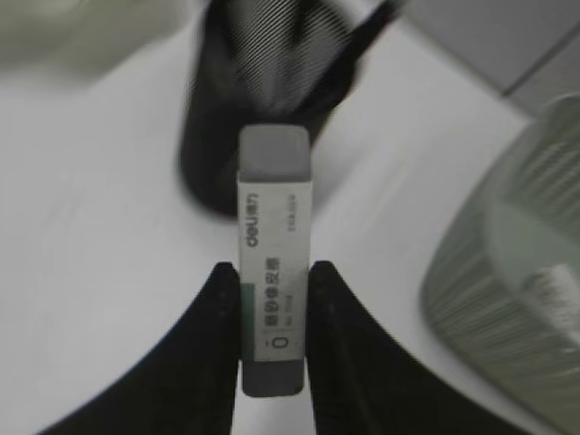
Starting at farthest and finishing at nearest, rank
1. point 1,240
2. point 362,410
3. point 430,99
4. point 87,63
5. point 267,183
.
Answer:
point 430,99
point 87,63
point 1,240
point 267,183
point 362,410

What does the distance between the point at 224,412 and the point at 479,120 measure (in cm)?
34.3

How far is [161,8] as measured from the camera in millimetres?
345

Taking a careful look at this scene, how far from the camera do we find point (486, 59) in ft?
1.293

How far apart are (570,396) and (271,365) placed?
19.9 centimetres

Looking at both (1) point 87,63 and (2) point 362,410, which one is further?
(1) point 87,63

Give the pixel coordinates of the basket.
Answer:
[517, 279]

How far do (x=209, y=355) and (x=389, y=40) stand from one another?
367 mm

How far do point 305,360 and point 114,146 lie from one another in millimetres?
221

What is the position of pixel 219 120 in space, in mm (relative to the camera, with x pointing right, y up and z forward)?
(-33, 45, 225)

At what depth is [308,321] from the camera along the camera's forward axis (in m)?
0.113

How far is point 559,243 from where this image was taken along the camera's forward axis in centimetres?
33.3

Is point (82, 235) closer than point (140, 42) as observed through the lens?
Yes

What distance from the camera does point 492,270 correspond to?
8.71 inches

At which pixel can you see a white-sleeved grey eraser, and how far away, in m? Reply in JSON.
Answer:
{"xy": [274, 230], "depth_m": 0.101}

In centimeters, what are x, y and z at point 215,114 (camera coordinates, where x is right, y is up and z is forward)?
(-3.5, 4.8, 22.4)

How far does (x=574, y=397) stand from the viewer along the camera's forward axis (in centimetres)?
24.2

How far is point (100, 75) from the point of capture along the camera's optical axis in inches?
12.21

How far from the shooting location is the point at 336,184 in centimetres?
31.6

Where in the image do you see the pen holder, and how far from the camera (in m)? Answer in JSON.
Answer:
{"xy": [258, 101], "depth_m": 0.226}
